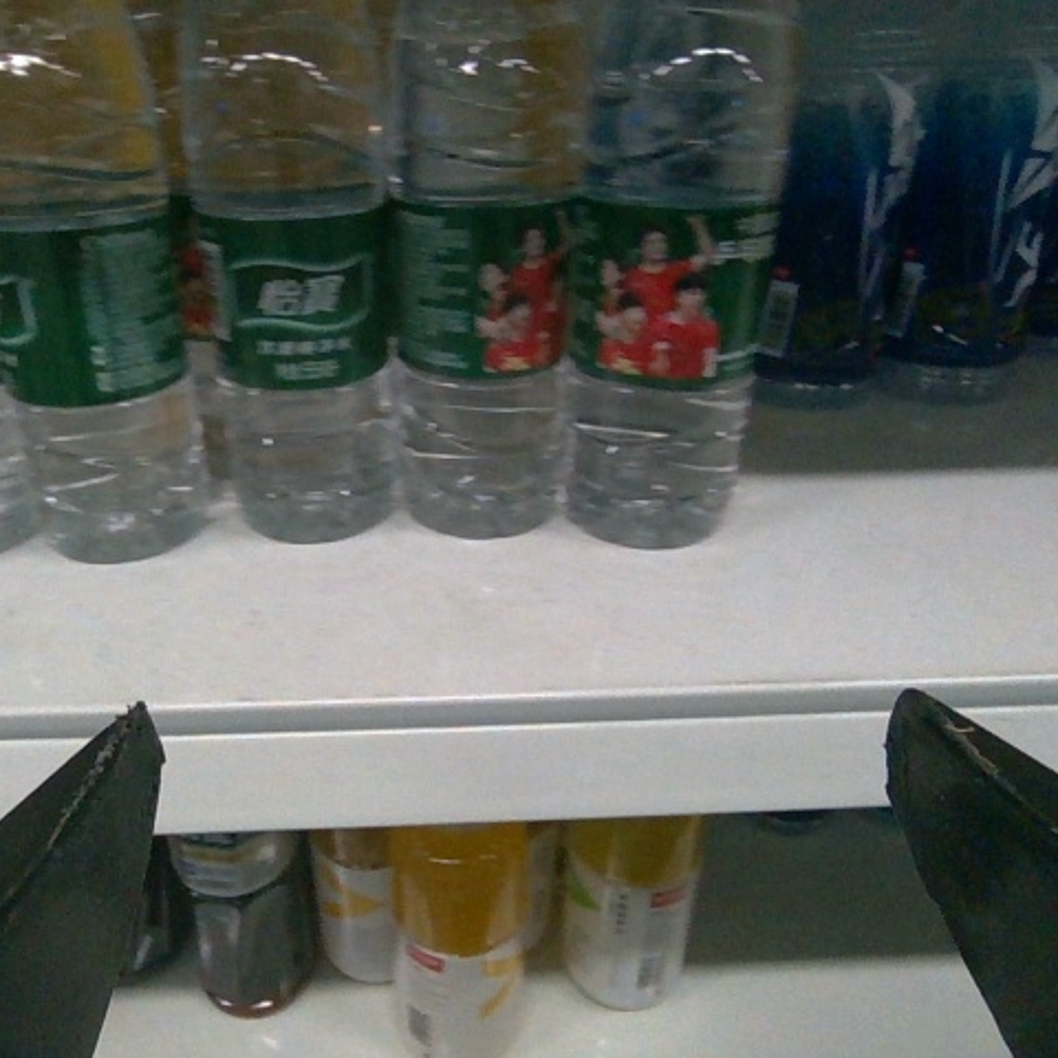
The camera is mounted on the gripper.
how wide the green label located at (479, 265) is?
5.3 cm.

i need the depth for the green label located at (479, 265)
27.5 cm.

